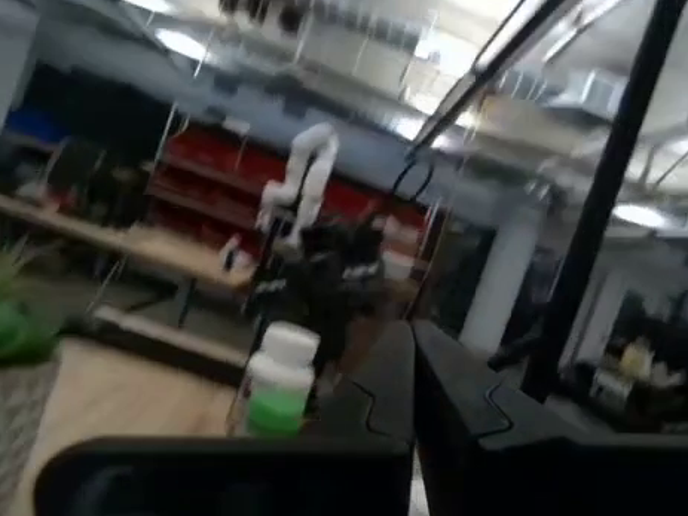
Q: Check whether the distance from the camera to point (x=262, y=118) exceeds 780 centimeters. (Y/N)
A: N
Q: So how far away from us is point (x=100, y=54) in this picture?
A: roughly 420.9 centimeters
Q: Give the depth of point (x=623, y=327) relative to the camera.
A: roughly 503.0 centimeters
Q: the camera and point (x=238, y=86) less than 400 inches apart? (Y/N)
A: Y
